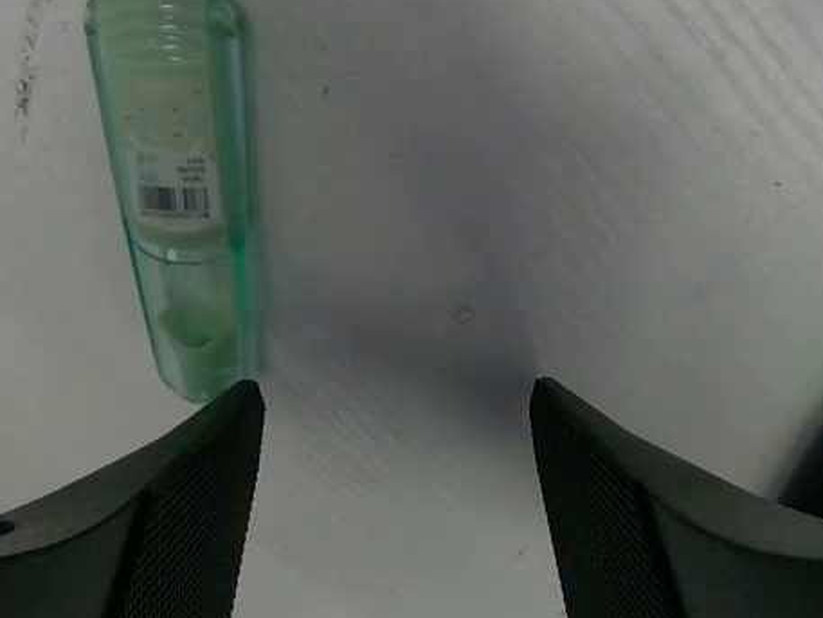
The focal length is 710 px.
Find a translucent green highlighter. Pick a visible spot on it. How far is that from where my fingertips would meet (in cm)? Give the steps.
Where the fingertips would meet: at (396, 377), depth ≈ 14.9 cm
Translucent green highlighter: at (162, 27), depth ≈ 11.6 cm
Forward = object depth - fingertip depth = 11.6 - 14.9 = -3.3 cm
Right of the fingertips ≈ -3.8 cm
Down from the fingertips ≈ -6.2 cm
Distance = √(forward² + right² + down²) = √((-3.3)² + (-3.8)² + (-6.2)²) = 8.0 cm
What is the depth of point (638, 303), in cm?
14.1
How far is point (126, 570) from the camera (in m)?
0.07
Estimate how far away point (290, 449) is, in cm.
16.8
